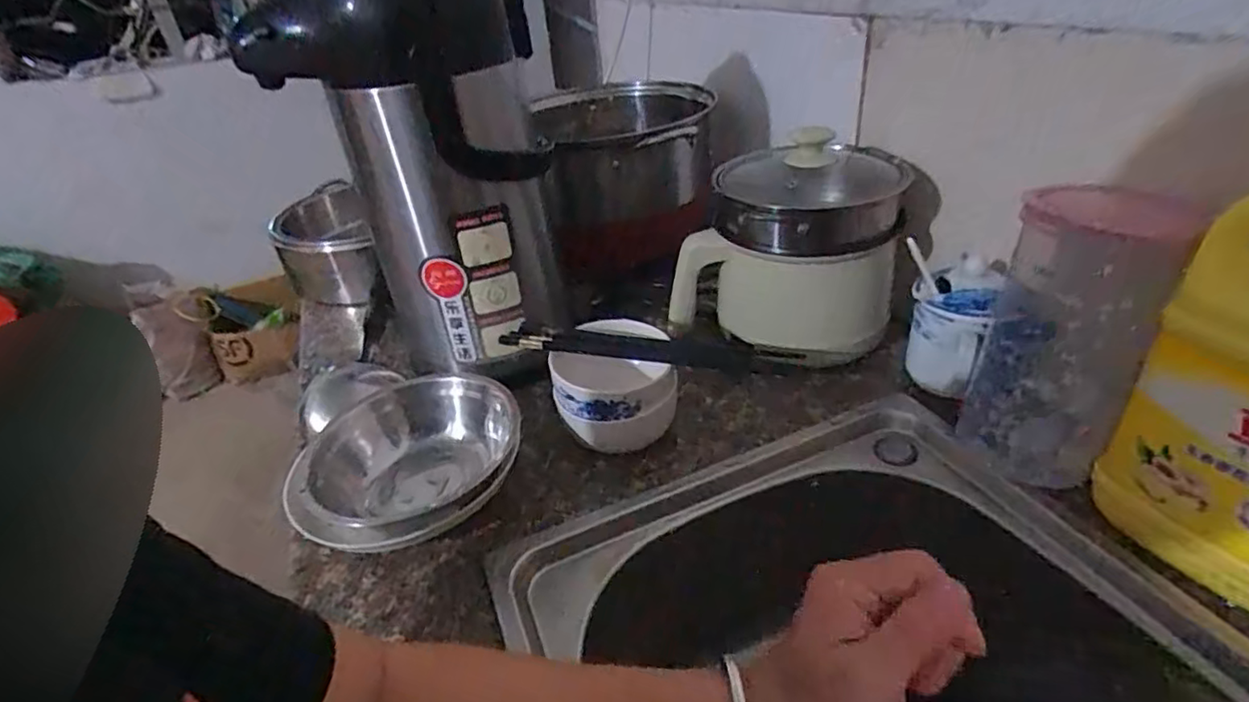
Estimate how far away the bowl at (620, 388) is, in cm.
52.3
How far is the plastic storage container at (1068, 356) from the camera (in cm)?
41.7
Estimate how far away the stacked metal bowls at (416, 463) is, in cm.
49.3
